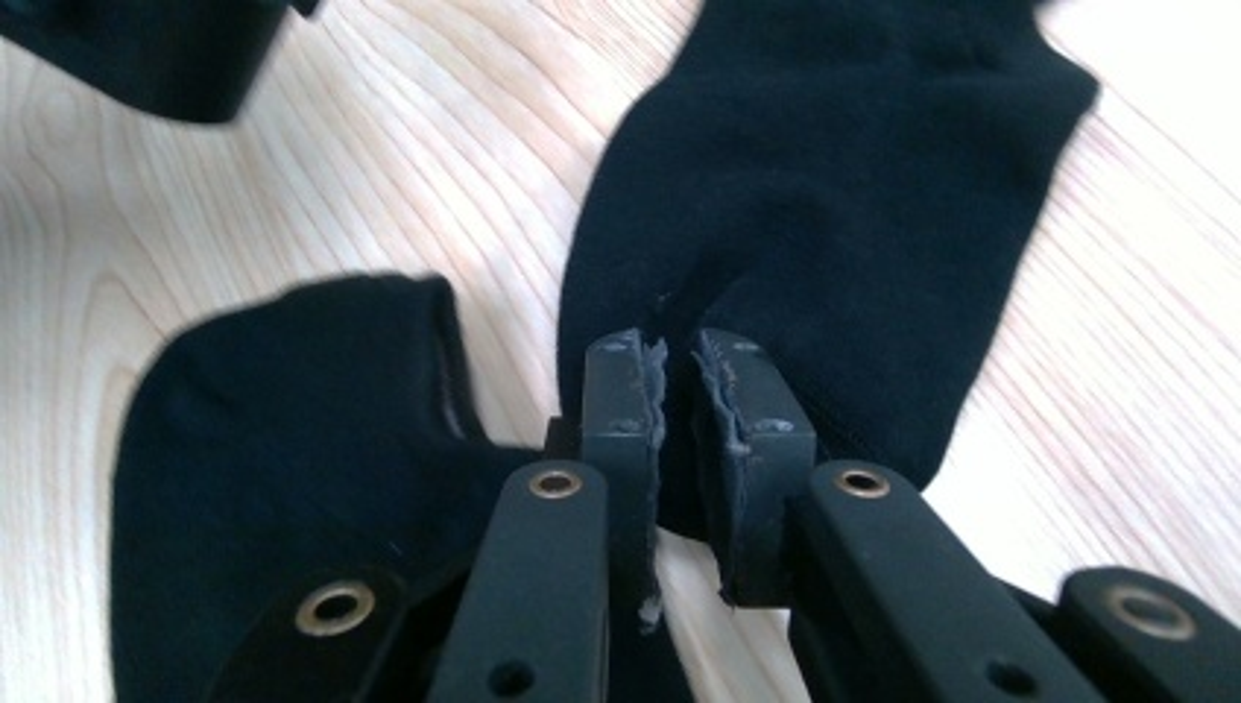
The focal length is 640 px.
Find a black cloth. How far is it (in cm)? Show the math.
Location: (823, 174)
Opposite edges: (604, 161), (993, 325)
Span in pixels = √((993 - 604)² + (325 - 161)²) = 422 px
True span ≈ 7.7 cm
Depth = focal length · true span / span in pixels = 640 · 7.7 / 422 = 11.7 cm
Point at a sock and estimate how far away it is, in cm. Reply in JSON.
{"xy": [308, 461], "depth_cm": 9.7}
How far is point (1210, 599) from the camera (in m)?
0.094
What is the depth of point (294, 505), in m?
0.096
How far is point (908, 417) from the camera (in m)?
0.091
